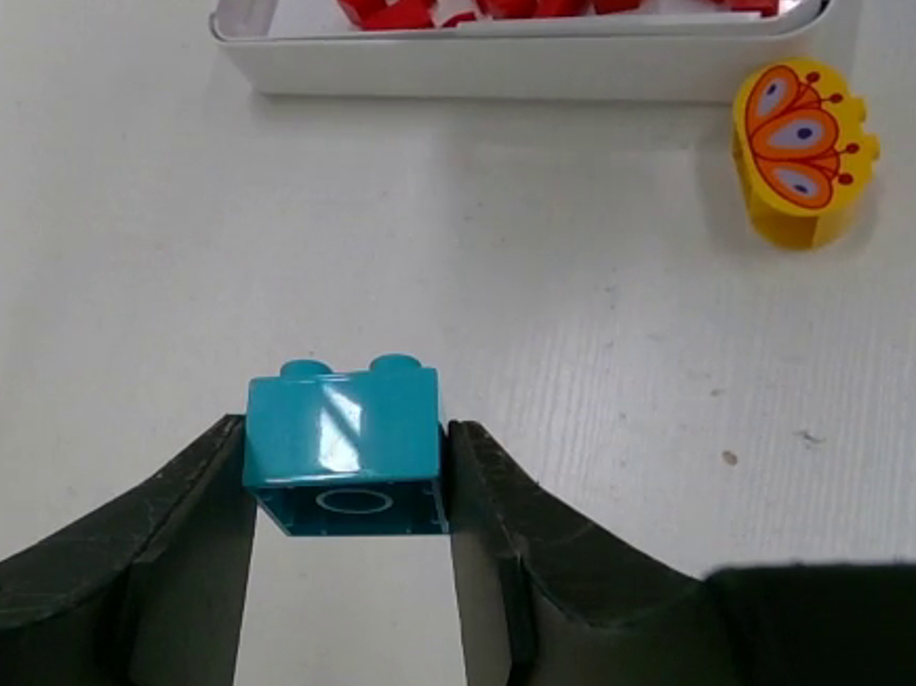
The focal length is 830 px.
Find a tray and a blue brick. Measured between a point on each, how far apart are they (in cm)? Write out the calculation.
Tray: pixel (523, 62), depth ≈ 34.0 cm
Blue brick: pixel (344, 447), depth ≈ 13.0 cm
Gap across the image ≈ 14.8 cm
Depth gap = 34.0 - 13.0 = 21.0 cm
Straight-line distance = √(gap across the image² + depth gap²) = √(14.8² + 21.0²) = 25.7 cm
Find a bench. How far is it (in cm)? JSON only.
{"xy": [81, 253], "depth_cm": 43.8}
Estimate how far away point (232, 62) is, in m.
0.40
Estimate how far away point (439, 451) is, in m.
0.13
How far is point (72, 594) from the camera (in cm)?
7.3
